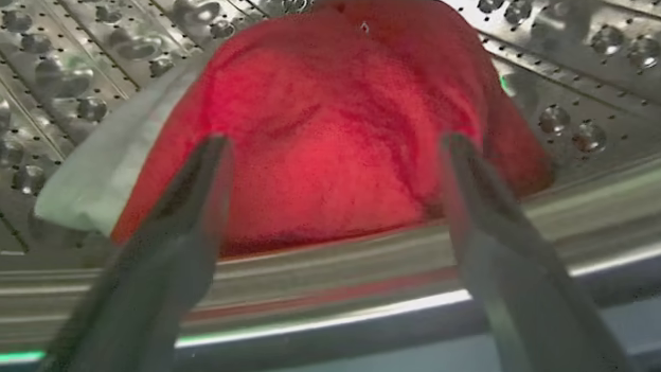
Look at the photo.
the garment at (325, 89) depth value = 145 mm
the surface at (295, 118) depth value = 142 mm
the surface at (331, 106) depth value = 142 mm
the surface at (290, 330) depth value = 134 mm
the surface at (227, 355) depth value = 135 mm
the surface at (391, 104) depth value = 144 mm
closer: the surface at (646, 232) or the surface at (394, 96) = the surface at (646, 232)
